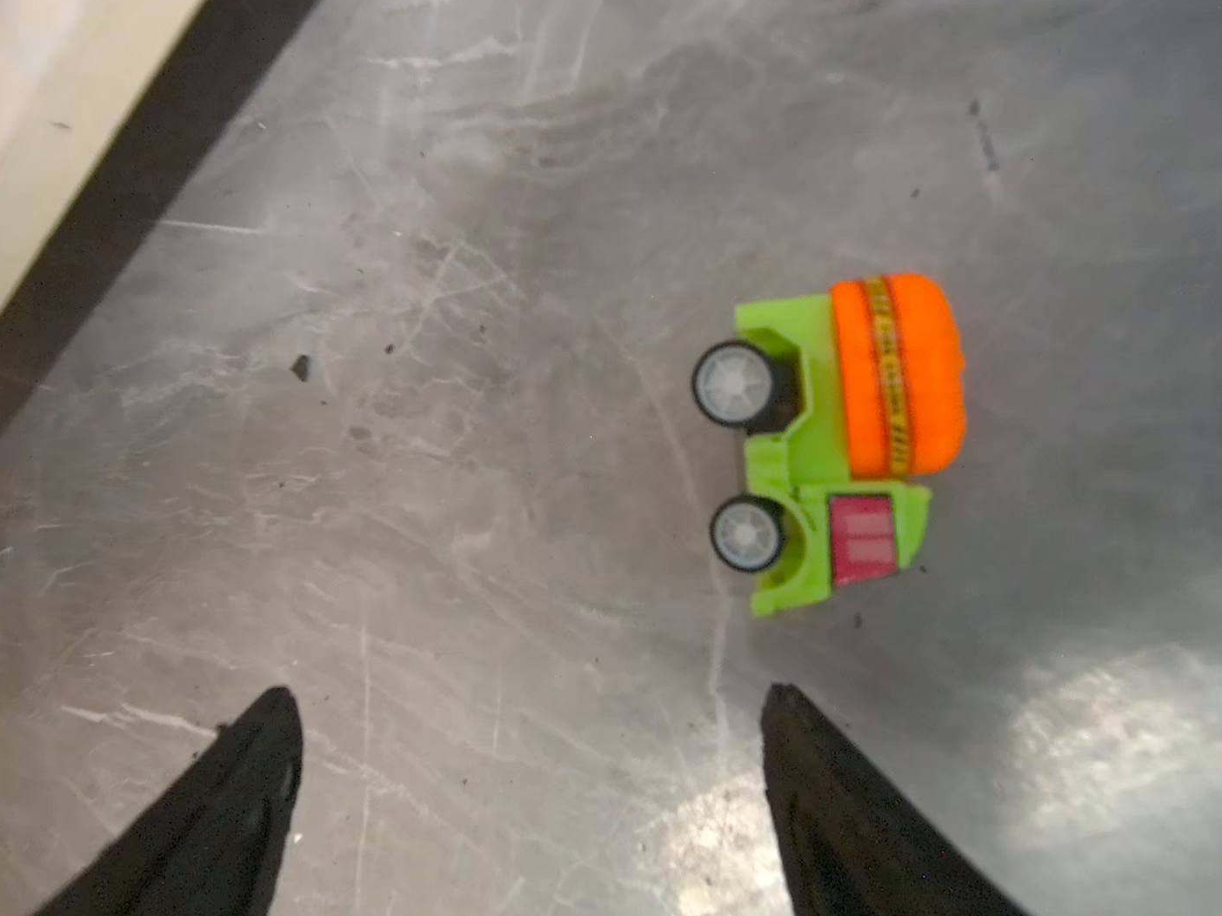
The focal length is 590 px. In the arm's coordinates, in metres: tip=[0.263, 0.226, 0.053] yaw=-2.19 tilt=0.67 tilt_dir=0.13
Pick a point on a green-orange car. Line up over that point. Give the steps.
Green-orange car: pixel (832, 436)
Going straight down, the gripper lands at: (608, 626)
Offset right in the image ≈ 0.044 m
Offset up in the image ≈ 0.043 m
Image right, in the arm's axes = (cos(yaw), sin(yaw)) = (cos(-2.19), sin(-2.19)) = (-0.580, -0.814)
Image up, in the arm's axes = (-sin(yaw), cos(yaw)) = (0.814, -0.580)
Move = offset right * image right + offset up * image up = 0.044 * (-0.580, -0.814) + 0.043 * (0.814, -0.580) = (0.009, -0.061) m
New position = tip + move = (0.263, 0.226) + (0.009, -0.061) = (0.272, 0.165) m
Distance to move = sqrt(0.009^2 + (-0.061)^2) = 0.062 m
Lined up already (within 0.02 m)? 0.062 >= 0.02, so no
